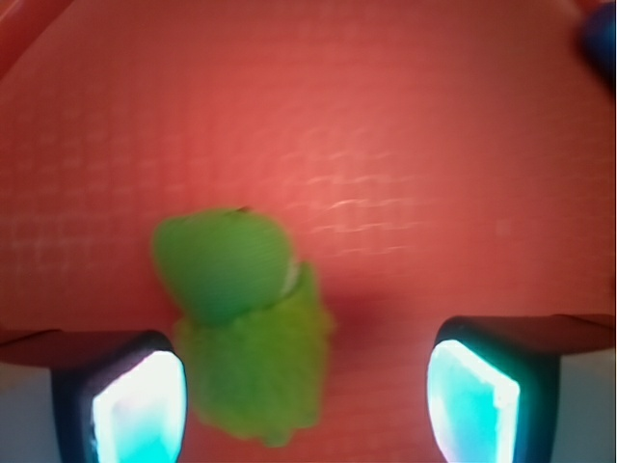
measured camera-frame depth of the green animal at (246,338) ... 3.1 inches
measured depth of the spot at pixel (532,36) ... 4.8 inches
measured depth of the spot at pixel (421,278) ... 4.6 inches
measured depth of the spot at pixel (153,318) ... 4.1 inches
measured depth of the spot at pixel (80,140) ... 3.9 inches
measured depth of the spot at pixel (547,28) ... 4.9 inches
